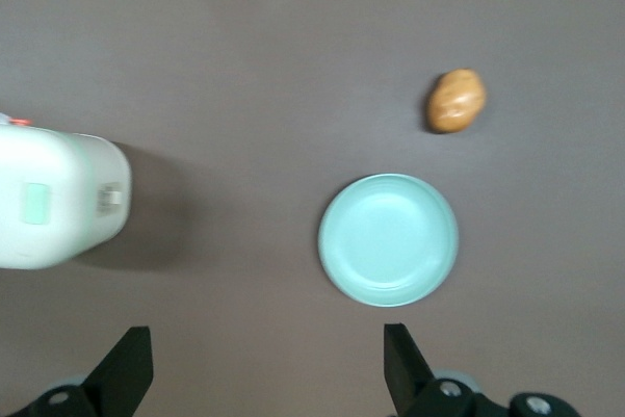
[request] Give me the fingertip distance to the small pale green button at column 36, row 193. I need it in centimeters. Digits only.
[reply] 38.9
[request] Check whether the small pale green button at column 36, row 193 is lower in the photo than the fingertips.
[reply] no
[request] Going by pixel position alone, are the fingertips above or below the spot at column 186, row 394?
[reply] above
